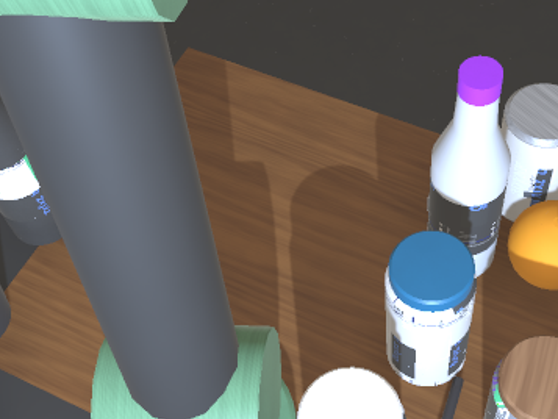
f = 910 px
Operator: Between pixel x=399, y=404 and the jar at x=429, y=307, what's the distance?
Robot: 7.8 centimetres or so.
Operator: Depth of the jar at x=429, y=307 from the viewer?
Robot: The camera is 61.4 centimetres from the jar at x=429, y=307.
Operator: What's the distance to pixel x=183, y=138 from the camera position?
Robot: Pixel x=183, y=138 sits about 45.5 centimetres away.
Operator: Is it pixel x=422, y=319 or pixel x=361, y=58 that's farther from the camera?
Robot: Pixel x=361, y=58 sits farther back.
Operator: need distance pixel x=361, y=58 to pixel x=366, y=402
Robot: 152.2 centimetres
